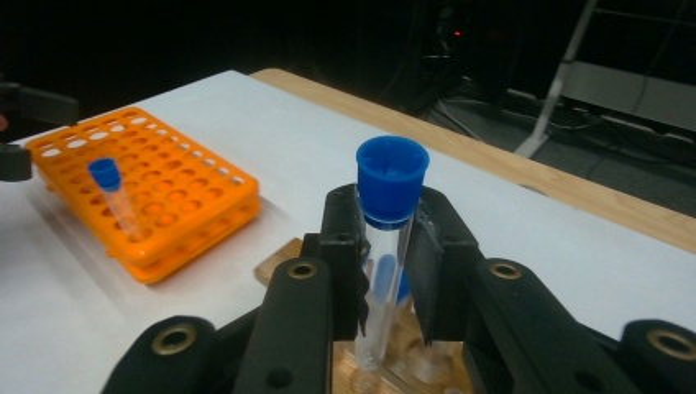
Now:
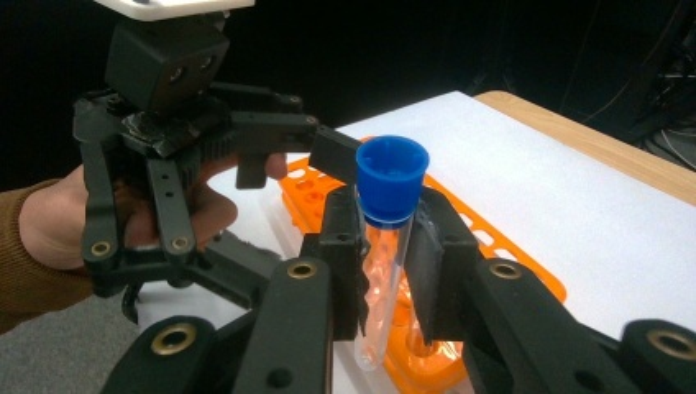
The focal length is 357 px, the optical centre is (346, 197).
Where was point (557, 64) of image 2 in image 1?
[350, 51]
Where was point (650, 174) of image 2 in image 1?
[367, 116]
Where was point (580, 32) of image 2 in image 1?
[359, 23]
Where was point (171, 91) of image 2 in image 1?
out of view
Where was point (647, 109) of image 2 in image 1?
[423, 83]
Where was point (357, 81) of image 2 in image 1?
[164, 78]
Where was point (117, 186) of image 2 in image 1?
out of view
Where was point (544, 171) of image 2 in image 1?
[289, 122]
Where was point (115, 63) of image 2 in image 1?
moved
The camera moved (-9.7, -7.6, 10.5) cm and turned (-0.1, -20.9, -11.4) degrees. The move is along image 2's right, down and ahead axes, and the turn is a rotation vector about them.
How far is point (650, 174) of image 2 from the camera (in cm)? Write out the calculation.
Match in image 1: (367, 116)
Lens distortion: small
Without the rotation = (367, 116) rotated by (0.1, 20.9, 11.4) degrees = (524, 127)
Disparity in x = 524 - 650 = -126 px
Pixels from centre = 524 - 346 = 178 px
Depth = (focal length * move right - pixels from centre * move ahead) / disparity = (357 * (-9.7) - 178 * 10.5) / (-126) = (-3462.9 - 1869) / (-126) = -5331.9 / (-126) = 42.3 cm
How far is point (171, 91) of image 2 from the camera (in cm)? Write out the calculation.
Match in image 1: out of view, so can't triangulate
Estimated depth ≈ 15.3 cm
